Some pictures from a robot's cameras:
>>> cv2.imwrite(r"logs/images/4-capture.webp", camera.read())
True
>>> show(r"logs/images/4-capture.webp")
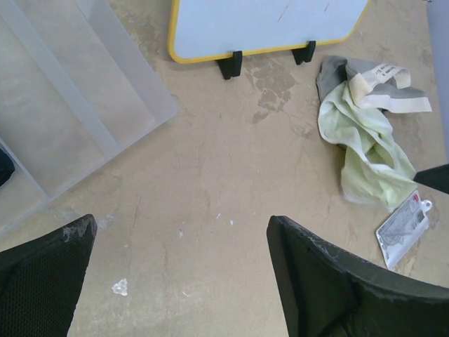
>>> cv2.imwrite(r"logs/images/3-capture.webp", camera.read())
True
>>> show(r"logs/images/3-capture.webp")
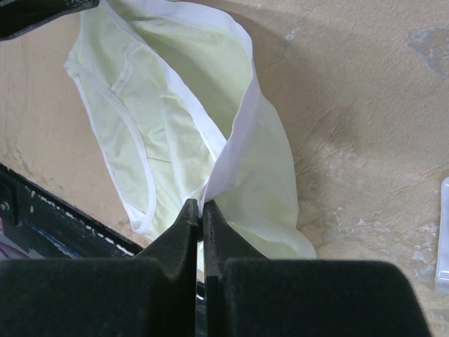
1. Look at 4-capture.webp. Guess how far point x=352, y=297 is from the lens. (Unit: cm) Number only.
8.1
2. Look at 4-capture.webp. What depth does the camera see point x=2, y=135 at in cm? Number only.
25.5
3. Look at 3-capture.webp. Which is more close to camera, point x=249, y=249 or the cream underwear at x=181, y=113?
point x=249, y=249
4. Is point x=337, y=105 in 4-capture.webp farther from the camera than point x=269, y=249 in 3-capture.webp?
yes
